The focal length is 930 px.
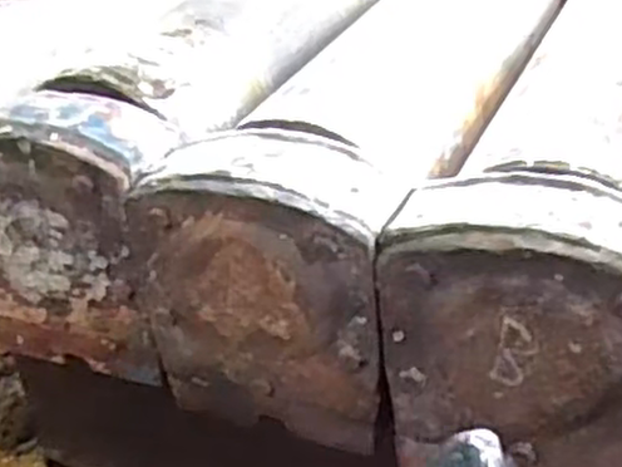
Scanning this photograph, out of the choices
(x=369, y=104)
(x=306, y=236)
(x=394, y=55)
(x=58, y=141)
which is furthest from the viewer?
(x=394, y=55)

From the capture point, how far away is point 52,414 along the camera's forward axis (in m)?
1.089

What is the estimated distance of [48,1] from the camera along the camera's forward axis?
78.3 cm

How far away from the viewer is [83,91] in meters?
0.623

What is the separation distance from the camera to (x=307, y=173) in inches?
20.57

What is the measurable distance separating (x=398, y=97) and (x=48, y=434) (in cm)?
65.5

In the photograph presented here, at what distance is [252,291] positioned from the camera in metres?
0.536

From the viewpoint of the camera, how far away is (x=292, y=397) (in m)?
0.579

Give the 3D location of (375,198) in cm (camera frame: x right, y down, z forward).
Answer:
(3.6, -1.9, 52.1)

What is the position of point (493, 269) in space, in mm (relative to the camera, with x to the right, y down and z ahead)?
(92, 18, 466)

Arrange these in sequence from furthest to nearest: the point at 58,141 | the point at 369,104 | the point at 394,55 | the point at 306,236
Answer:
the point at 394,55
the point at 369,104
the point at 58,141
the point at 306,236

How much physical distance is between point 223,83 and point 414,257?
25.1 centimetres

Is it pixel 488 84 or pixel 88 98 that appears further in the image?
pixel 488 84

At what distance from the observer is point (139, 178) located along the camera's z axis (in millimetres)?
564

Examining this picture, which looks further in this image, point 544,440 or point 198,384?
point 198,384

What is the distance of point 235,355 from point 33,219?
6.19 inches

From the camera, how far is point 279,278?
0.522 m

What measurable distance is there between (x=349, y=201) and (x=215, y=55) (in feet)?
0.753

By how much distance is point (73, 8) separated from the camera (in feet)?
2.562

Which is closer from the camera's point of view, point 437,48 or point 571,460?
point 571,460

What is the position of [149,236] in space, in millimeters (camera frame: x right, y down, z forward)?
(-96, 2, 559)

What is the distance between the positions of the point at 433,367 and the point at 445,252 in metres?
0.076

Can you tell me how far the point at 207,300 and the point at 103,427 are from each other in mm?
601
